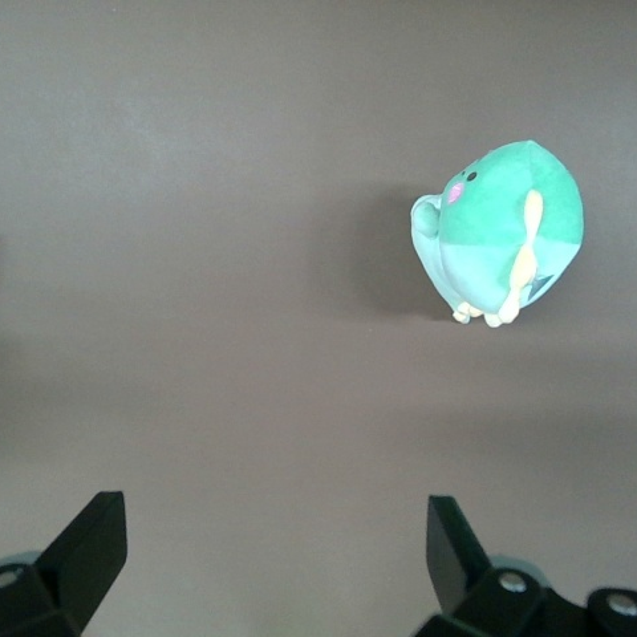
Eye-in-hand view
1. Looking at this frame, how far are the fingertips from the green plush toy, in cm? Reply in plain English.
About 26.4 centimetres from the green plush toy.
